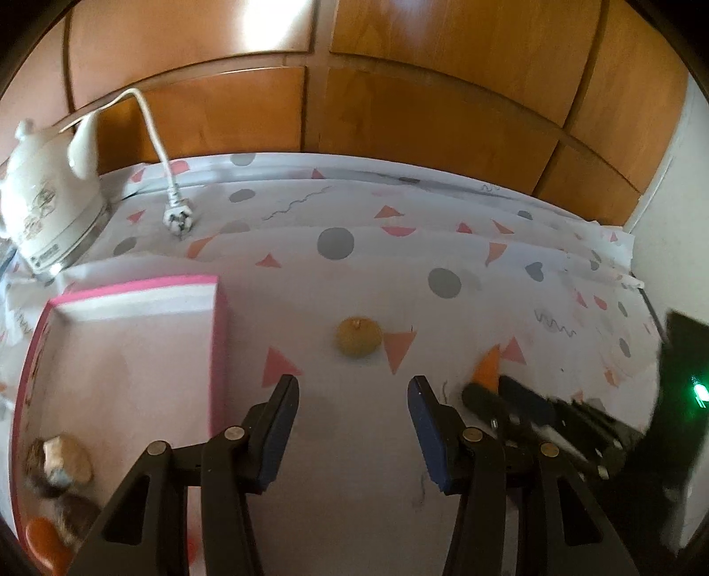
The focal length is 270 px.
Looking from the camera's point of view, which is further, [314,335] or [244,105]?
[244,105]

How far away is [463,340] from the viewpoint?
0.200 m

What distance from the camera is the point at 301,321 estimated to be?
184 mm

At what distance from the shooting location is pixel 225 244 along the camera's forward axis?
0.212 metres

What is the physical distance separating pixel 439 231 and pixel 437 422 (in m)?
0.201

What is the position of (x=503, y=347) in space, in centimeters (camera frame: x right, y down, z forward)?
(12.8, 3.3, 20.2)

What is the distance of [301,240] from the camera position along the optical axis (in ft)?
0.735

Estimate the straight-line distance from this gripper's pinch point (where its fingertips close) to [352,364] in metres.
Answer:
0.041

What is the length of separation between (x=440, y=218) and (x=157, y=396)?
1.045ft

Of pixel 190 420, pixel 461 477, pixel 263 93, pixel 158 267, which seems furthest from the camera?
pixel 263 93

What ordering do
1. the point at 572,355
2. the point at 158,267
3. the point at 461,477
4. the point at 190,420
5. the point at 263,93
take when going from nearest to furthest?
the point at 461,477, the point at 190,420, the point at 158,267, the point at 572,355, the point at 263,93

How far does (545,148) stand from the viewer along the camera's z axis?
0.296 metres

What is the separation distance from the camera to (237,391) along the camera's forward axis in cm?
14.7

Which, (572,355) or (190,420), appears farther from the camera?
(572,355)

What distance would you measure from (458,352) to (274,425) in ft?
0.506

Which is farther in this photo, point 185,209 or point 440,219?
point 440,219

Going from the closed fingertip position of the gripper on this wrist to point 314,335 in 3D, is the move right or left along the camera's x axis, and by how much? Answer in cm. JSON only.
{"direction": "left", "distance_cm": 2.5}

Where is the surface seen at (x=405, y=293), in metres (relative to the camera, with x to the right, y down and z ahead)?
(0.044, -0.012, 0.217)

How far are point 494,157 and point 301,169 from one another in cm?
28.3

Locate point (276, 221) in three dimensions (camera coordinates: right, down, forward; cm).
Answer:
(-7.2, -8.3, 24.6)

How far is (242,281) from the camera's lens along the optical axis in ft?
0.641

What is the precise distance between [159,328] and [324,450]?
0.458 feet

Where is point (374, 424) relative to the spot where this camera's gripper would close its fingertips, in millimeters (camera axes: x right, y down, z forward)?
(14, 34, 20)

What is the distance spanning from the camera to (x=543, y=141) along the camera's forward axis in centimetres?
28.6

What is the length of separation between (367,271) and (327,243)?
0.134 ft

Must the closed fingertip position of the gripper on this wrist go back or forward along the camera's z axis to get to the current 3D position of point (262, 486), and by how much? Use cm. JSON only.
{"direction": "back", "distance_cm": 7.1}

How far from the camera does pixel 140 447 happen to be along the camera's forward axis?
11.0 centimetres
